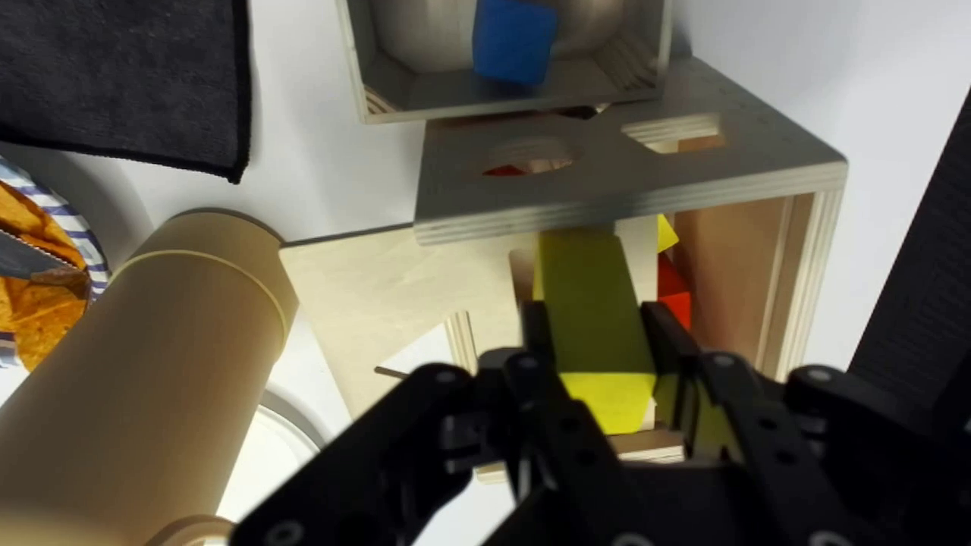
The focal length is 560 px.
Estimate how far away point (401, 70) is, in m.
0.282
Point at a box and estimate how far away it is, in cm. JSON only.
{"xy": [607, 182], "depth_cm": 18.3}
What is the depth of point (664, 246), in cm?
30.7
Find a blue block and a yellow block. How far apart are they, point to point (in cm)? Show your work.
Blue block: pixel (515, 41), depth ≈ 22.4 cm
Yellow block: pixel (595, 311), depth ≈ 16.1 cm
Difference across the image ≈ 10.7 cm
Depth difference = 22.4 − 16.1 = 6.3 cm
Total distance = √(difference across the image² + depth difference²) = √(10.7² + 6.3²) = 12.4 cm
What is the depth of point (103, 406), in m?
0.207
